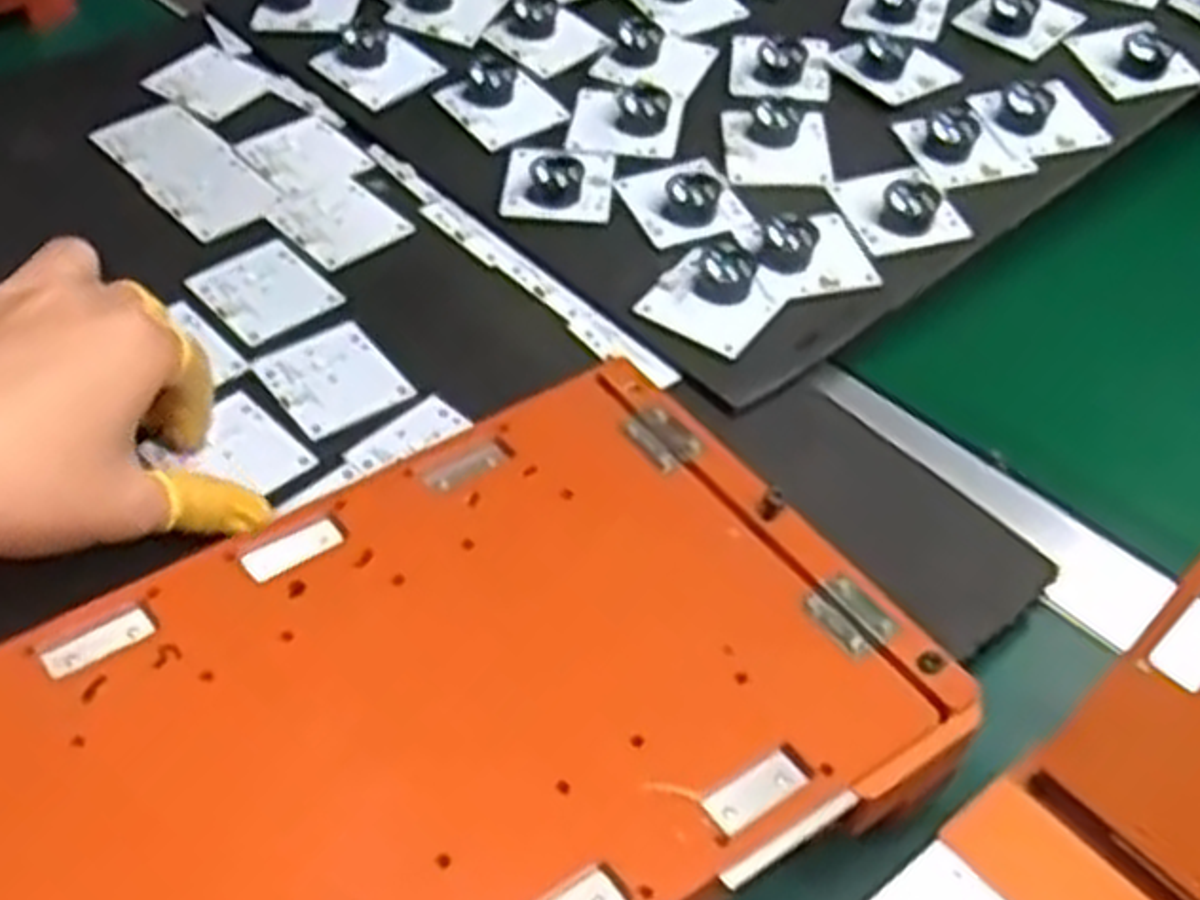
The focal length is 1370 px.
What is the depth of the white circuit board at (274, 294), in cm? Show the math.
Edge pixels: (185, 281), (344, 299)
Physical size ≈ 6.3 cm
Size in pixels = sqrt((344 - 185)^2 + (299 - 281)^2) = 160 px
Depth = focal length * physical size / size in pixels = 1370 * 6.3 / 160 = 53.9 cm
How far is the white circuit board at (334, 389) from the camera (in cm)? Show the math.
Edge pixels: (253, 365), (415, 393)
Physical size ≈ 6.1 cm
Size in pixels = sqrt((415 - 253)^2 + (393 - 365)^2) = 164 px
Depth = focal length * physical size / size in pixels = 1370 * 6.1 / 164 = 51.0 cm
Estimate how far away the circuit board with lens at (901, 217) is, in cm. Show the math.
Edge pixels: (830, 190), (972, 235)
Physical size ≈ 6.2 cm
Size in pixels = sqrt((972 - 830)^2 + (235 - 190)^2) = 149 px
Depth = focal length * physical size / size in pixels = 1370 * 6.2 / 149 = 57.0 cm
